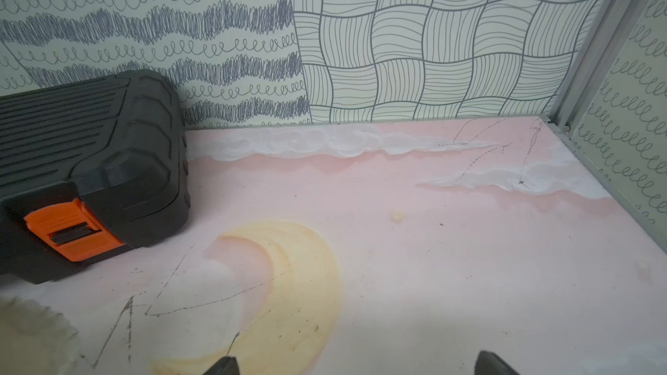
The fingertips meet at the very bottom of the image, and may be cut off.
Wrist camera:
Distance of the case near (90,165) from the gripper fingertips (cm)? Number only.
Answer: 25.0
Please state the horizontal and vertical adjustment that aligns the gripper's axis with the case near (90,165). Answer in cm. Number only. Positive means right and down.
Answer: [-20.8, -3.6]
